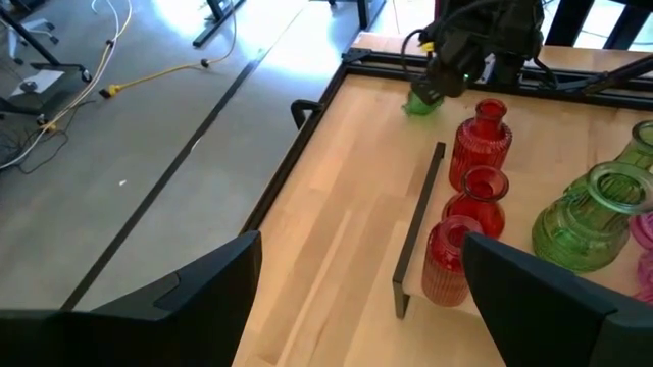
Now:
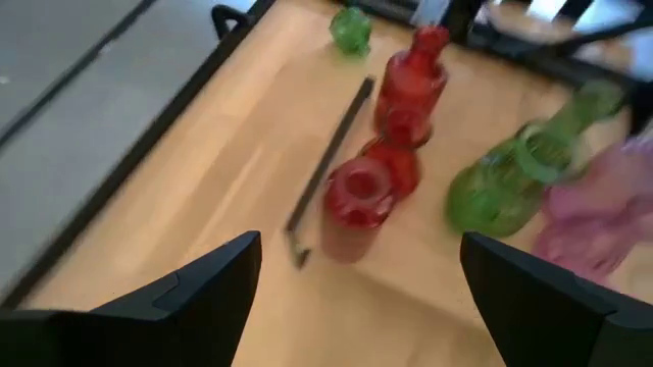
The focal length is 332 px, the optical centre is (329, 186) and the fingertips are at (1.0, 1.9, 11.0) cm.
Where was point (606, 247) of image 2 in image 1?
out of view
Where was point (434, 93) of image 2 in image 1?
[502, 150]
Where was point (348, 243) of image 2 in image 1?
[452, 287]
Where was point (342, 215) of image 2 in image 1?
[445, 263]
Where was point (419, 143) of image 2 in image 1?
[499, 195]
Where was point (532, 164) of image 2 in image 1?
[608, 202]
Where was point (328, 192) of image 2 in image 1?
[430, 243]
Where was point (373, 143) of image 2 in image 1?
[457, 198]
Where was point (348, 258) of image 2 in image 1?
[453, 301]
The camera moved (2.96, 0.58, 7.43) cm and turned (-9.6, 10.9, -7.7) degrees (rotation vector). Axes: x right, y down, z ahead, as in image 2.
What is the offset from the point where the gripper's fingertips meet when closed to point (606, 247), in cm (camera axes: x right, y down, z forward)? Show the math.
Match in image 1: out of view, so can't triangulate
Estimated depth: about 25.7 cm
Right of the camera: about 21.8 cm
Down from the camera: about 4.7 cm
Offset = (right, down, depth) - fingertips = (21.8, 4.7, 25.7) - (1.0, 1.9, 11.0) = (20.8, 2.8, 14.7) cm
Between the fingers? no
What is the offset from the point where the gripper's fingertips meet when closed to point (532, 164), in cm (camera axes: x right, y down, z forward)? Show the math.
Match in image 1: (608, 202)
Lens distortion: small, but the parallax is too slight for a reliable depth
Estimated depth: about 23.0 cm
Right of the camera: about 14.2 cm
Down from the camera: about -1.6 cm
Offset = (right, down, depth) - fingertips = (14.2, -1.6, 23.0) - (1.0, 1.9, 11.0) = (13.2, -3.5, 12.0) cm
Between the fingers? no
